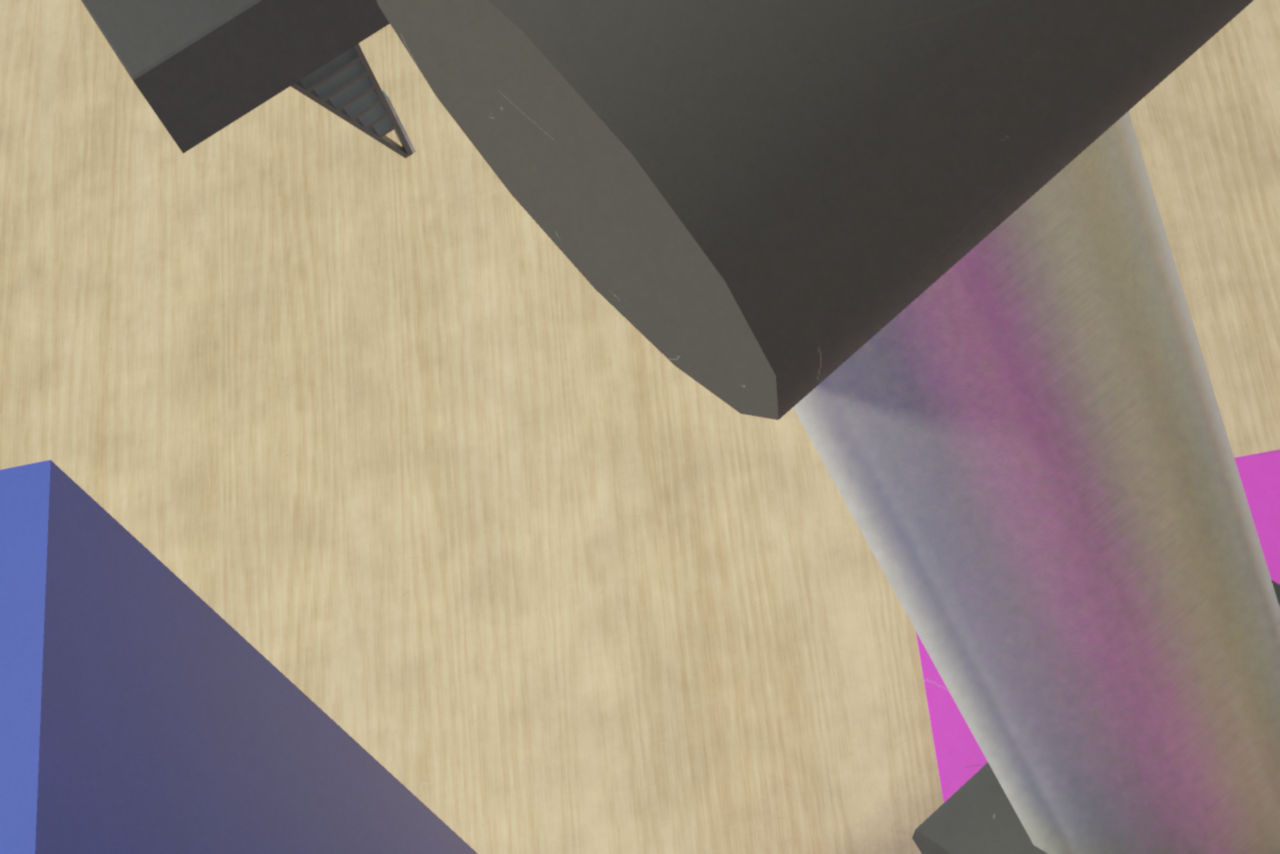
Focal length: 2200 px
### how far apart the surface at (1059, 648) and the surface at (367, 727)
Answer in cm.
It's about 132.6 cm.

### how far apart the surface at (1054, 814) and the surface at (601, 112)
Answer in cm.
It's about 27.0 cm.

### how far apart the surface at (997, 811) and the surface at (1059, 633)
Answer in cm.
It's about 13.5 cm.

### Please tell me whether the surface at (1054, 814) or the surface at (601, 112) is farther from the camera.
The surface at (1054, 814) is further.

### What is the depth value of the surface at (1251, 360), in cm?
Around 168.4 cm.

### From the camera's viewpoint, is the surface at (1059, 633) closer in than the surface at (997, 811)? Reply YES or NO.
YES

